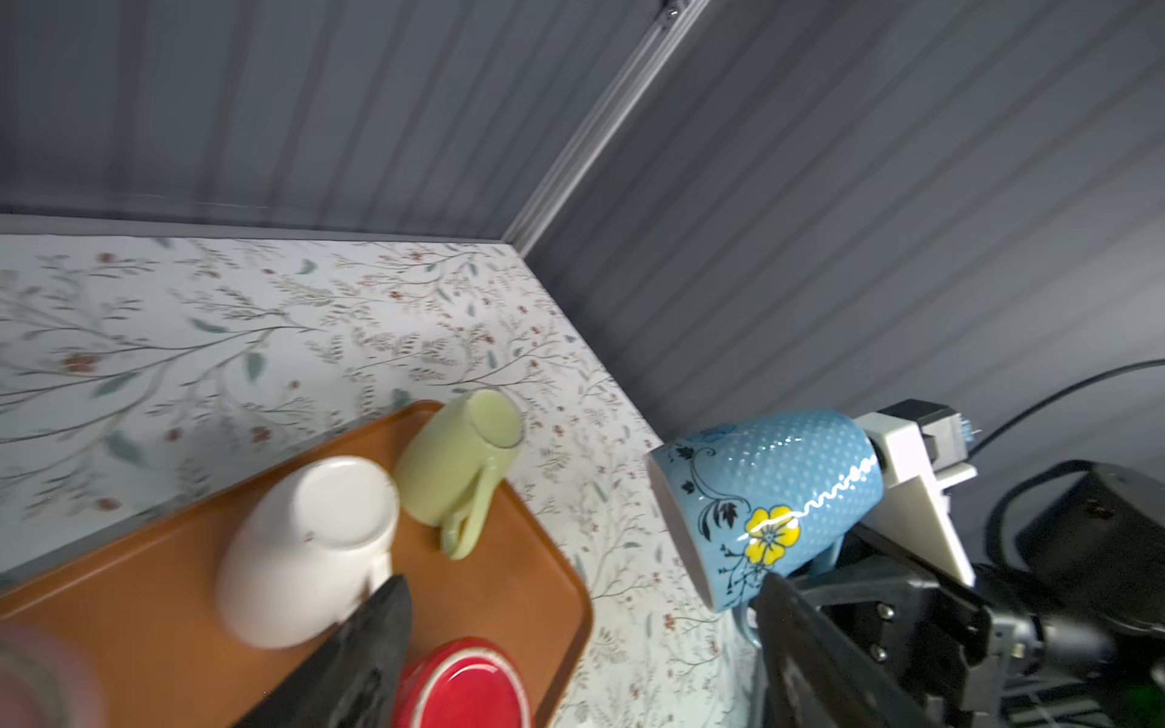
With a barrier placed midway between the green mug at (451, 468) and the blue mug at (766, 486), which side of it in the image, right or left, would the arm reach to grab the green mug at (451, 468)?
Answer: Left
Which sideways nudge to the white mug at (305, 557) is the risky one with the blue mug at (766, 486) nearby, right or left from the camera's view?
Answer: Right
